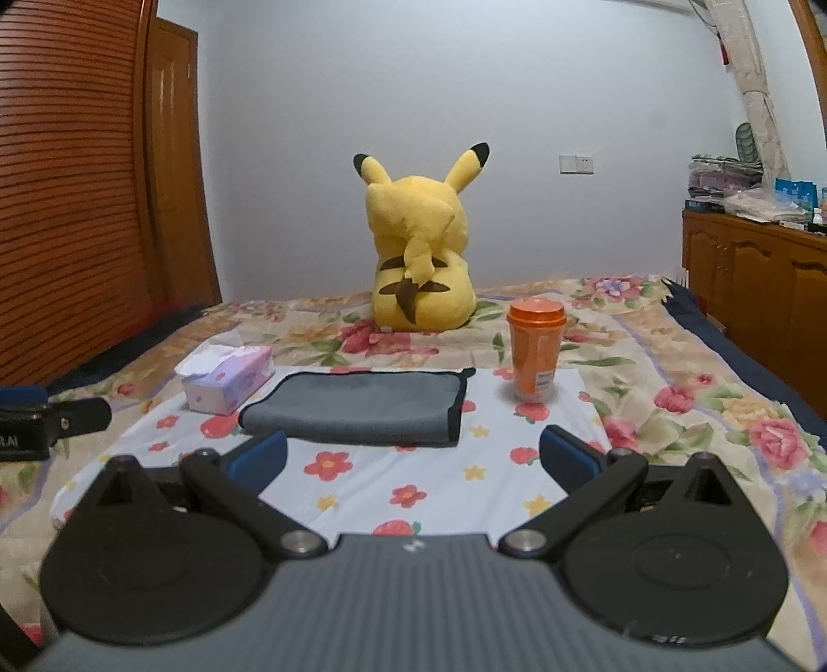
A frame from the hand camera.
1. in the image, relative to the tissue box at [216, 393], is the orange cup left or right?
right
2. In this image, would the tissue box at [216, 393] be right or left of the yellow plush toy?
left
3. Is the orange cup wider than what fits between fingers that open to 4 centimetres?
yes
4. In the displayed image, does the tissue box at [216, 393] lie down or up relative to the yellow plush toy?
down
